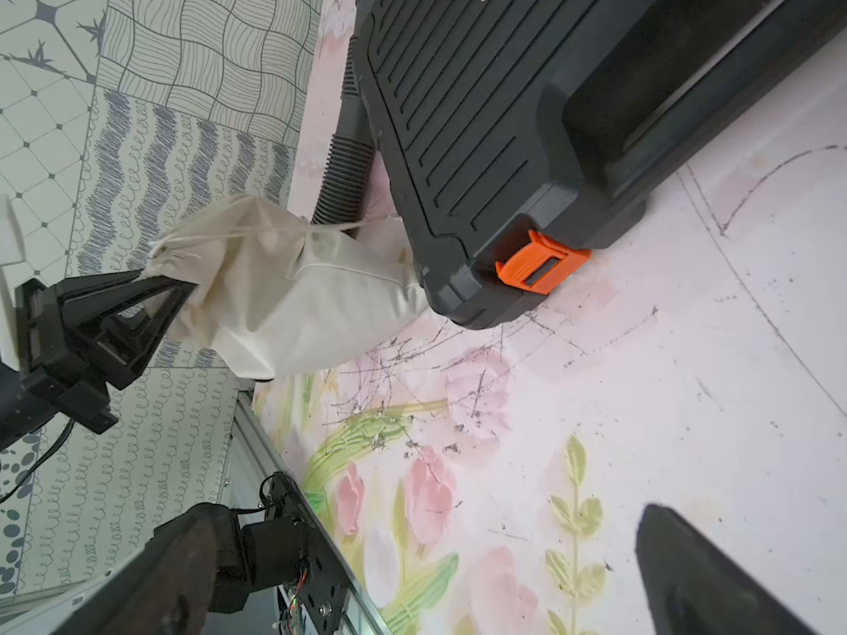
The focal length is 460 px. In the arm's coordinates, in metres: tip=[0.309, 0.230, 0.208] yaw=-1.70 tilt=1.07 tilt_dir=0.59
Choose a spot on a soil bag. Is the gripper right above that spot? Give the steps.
Soil bag: pixel (295, 292)
Going straight down, the gripper lands at: (745, 466)
Error right in the picture ~ -0.261 m
Error up in the picture ~ 0.106 m
Picture right, in the arm's axes = (cos(yaw), sin(yaw)) = (cos(-1.70), sin(-1.70)) = (-0.129, -0.992)
Picture up, in the arm's axes = (-sin(yaw), cos(yaw)) = (0.992, -0.129)
Move = error right * picture right + error up * picture up = -0.261 * (-0.129, -0.992) + 0.106 * (0.992, -0.129) = (0.139, 0.245) m
Goal = tip + move = (0.309, 0.230) + (0.139, 0.245) = (0.448, 0.475) m
Distance to move = sqrt(0.139**2 + 0.245**2) = 0.282 m
Lined up (within 0.02 m)? 0.282 >= 0.02, so no
